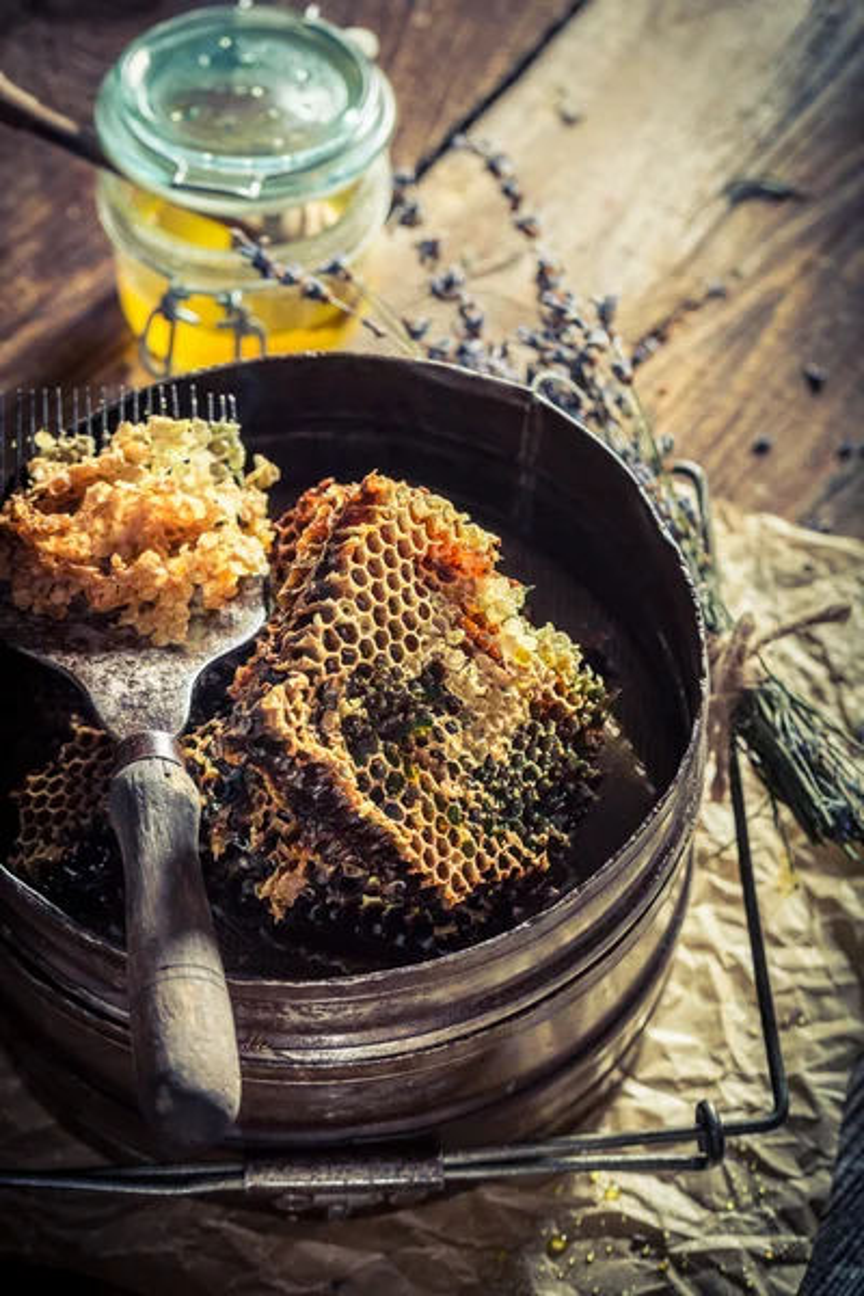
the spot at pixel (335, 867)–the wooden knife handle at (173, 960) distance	8 cm.
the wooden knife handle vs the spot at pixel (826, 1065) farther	The spot at pixel (826, 1065).
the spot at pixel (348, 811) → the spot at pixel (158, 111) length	37 cm.
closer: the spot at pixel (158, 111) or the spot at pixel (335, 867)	The spot at pixel (335, 867).
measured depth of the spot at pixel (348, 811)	72 cm.
